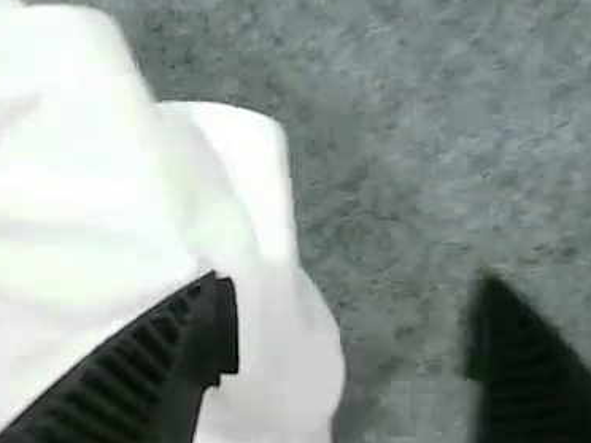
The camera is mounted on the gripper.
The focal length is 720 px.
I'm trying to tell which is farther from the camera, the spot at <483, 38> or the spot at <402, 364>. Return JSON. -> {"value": "spot at <402, 364>"}
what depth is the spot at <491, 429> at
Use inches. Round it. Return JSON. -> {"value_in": 4}
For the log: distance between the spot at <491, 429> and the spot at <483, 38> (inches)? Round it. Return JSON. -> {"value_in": 4}
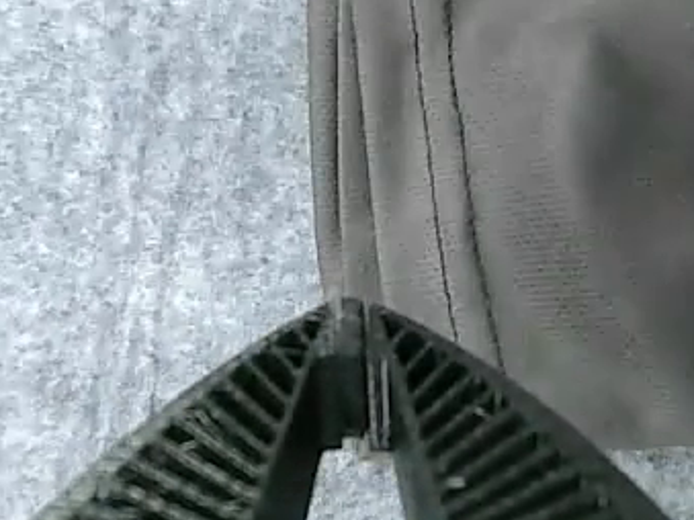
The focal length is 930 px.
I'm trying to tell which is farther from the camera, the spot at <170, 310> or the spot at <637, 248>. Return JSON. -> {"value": "spot at <170, 310>"}
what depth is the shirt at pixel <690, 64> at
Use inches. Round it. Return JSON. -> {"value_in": 6}
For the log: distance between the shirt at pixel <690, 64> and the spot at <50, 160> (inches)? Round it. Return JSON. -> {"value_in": 5}
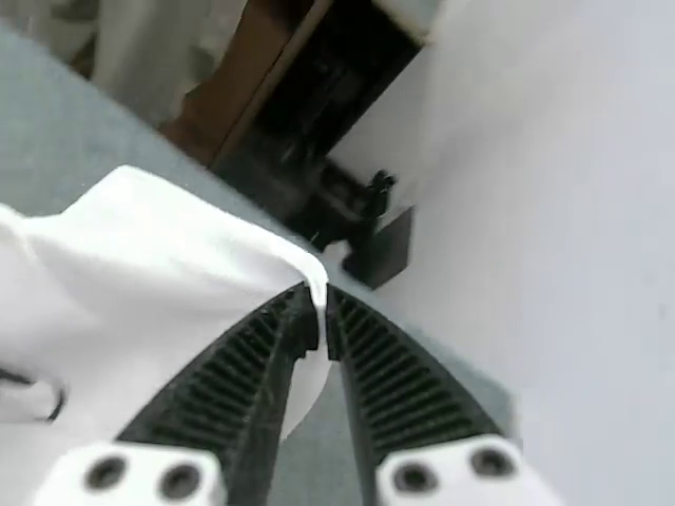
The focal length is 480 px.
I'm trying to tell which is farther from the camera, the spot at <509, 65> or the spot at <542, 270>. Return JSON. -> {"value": "spot at <509, 65>"}
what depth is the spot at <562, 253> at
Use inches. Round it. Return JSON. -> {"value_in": 33}
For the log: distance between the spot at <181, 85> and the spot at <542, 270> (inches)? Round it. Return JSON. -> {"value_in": 27}
